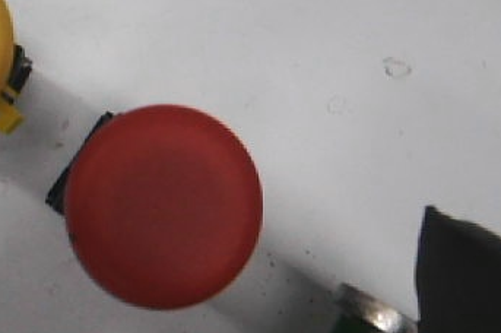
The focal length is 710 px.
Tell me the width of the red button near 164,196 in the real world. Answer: 3.8 cm
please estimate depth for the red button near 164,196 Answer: 13.8 cm
